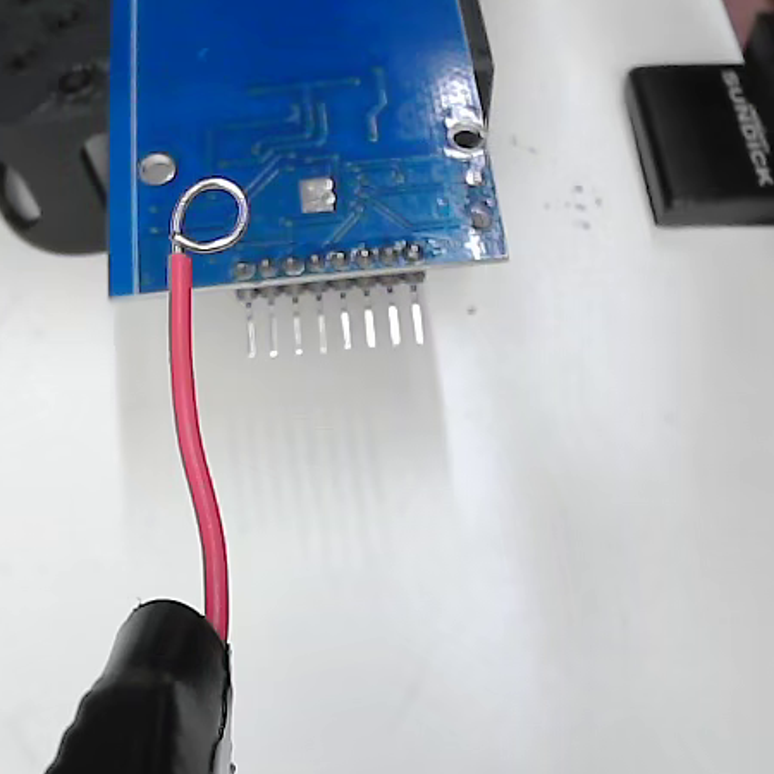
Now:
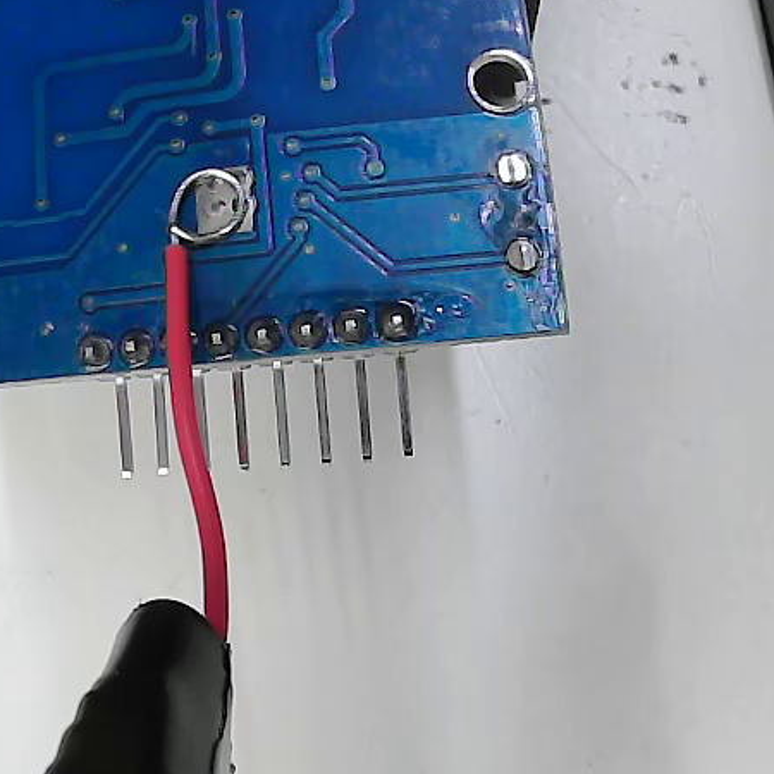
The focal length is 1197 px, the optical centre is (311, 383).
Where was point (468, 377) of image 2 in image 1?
[446, 388]
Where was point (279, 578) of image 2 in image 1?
[318, 523]
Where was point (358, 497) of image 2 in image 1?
[373, 467]
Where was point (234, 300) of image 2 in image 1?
[323, 243]
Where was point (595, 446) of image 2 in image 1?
[534, 431]
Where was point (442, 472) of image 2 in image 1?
[431, 449]
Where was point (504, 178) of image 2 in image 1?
[469, 183]
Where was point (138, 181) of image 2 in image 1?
[267, 185]
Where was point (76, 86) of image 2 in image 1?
[230, 137]
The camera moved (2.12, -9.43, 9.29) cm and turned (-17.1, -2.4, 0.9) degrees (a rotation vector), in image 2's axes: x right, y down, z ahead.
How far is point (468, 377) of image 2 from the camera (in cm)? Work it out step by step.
In image 1: (446, 388)
Lens distortion: small
With the camera's turn undone = (446, 388) rotated by (17.1, 2.4, -0.9) degrees = (502, 16)
Parallax in y = 16 - 377 = -361 px
Pixels from centre = 16 - 383 = -367 px
Depth = (focal length * move down - pixels from centre * move ahead) / parallax = (1197 * (-9.43) - (-367) * 9.29) / (-361) = (-11287.71 - (-3409.43)) / (-361) = -7878.28 / (-361) = 21.8 cm
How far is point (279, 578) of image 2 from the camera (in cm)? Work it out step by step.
In image 1: (318, 523)
Lens distortion: small
With the camera's turn undone = (318, 523) rotated by (17.1, 2.4, -0.9) degrees = (368, 162)
Parallax in y = 162 - 578 = -416 px
Pixels from centre = 162 - 383 = -221 px
Depth = (focal length * move down - pixels from centre * move ahead) / parallax = (1197 * (-9.43) - (-221) * 9.29) / (-416) = (-11287.71 - (-2053.09)) / (-416) = -9234.62 / (-416) = 22.2 cm
